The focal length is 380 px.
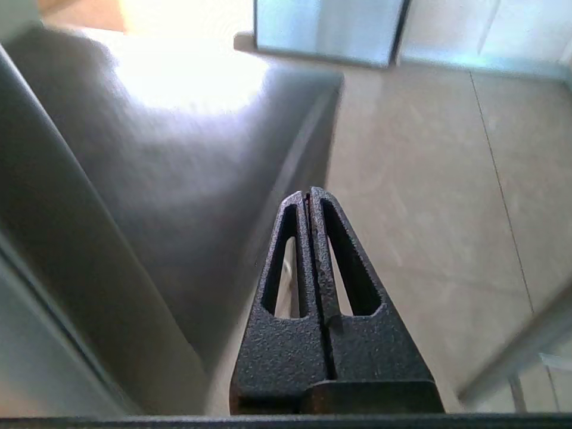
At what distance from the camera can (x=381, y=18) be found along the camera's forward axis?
5.127 ft

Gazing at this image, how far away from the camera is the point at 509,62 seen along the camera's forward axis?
5.436 ft

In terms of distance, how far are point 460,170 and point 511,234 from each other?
0.915 feet

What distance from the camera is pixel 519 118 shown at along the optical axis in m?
1.473

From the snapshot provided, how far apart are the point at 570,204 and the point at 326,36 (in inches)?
43.87

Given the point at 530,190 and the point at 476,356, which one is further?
the point at 530,190

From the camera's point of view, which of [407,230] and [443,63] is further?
[443,63]

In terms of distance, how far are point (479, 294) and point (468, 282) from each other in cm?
3.7

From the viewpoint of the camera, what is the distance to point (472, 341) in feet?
2.688

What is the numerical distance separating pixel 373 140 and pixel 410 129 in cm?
16.5

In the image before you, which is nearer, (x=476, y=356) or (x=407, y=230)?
(x=476, y=356)

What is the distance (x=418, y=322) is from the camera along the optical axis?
845 mm

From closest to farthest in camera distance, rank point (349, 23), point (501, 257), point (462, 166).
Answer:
1. point (501, 257)
2. point (462, 166)
3. point (349, 23)

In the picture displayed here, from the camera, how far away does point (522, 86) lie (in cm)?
163.3

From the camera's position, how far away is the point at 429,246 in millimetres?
1002

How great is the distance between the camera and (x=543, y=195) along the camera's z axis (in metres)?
1.175

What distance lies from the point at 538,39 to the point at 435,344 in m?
1.433

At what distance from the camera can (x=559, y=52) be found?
1590mm

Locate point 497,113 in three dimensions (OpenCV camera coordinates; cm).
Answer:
(81.4, -38.8, 148.8)

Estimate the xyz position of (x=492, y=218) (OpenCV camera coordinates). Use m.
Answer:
(0.583, 0.013, 1.093)

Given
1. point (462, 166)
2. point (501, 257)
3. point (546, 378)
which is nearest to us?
point (546, 378)

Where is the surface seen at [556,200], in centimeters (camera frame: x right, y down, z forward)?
(80.9, -4.2, 116.0)

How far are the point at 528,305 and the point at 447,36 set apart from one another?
4.019 ft
